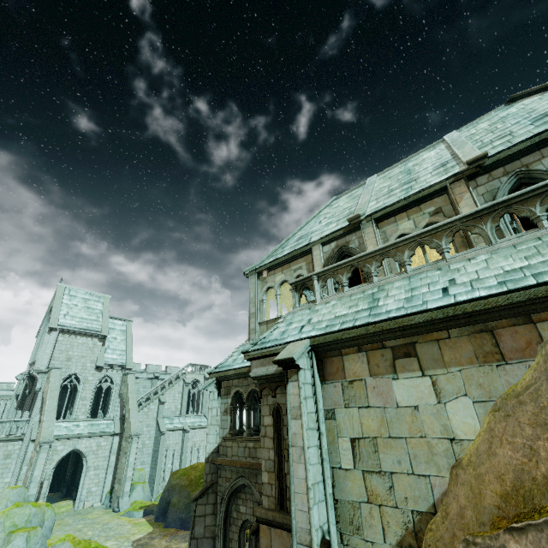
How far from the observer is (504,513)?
9.91ft

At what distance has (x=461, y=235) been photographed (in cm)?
930

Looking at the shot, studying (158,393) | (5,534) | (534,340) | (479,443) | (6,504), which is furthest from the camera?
(158,393)

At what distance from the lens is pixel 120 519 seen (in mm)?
21641

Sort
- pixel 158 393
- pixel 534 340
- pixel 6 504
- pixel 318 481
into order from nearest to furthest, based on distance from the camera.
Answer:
pixel 534 340 < pixel 318 481 < pixel 6 504 < pixel 158 393

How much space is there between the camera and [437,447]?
17.6 ft

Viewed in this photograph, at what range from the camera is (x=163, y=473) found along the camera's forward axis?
30.9 m

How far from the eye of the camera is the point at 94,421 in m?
27.9

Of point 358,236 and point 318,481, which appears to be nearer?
point 318,481

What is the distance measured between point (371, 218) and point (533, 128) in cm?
598

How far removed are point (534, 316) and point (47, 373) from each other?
116ft

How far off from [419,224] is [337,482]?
8.79 meters

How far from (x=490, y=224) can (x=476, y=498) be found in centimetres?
599

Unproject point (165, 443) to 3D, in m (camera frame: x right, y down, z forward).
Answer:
(-12.69, 19.91, 32.09)

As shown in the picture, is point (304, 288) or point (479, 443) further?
point (304, 288)

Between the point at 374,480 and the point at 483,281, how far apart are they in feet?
15.9

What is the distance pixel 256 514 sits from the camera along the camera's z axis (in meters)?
7.32

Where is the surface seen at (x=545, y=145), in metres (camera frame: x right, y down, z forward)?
(8.33, -3.93, 8.42)

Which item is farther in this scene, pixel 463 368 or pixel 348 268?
pixel 348 268

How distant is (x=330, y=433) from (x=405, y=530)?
213cm

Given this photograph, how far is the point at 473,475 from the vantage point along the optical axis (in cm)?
355

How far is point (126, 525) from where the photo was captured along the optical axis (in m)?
20.4

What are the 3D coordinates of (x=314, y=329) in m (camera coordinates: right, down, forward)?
(1.18, 1.60, 7.96)
